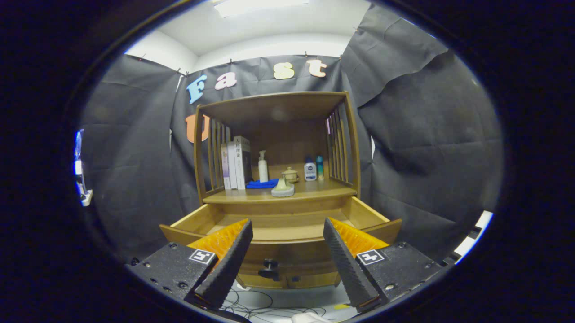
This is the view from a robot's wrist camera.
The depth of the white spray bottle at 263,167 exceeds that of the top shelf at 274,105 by 209 mm.
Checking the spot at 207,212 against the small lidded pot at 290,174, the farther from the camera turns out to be the small lidded pot at 290,174.
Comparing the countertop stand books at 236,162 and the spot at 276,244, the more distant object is the countertop stand books at 236,162.
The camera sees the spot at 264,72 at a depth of 1110 mm.
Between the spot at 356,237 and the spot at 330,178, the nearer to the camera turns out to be the spot at 356,237.
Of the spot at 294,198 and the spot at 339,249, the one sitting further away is the spot at 294,198.
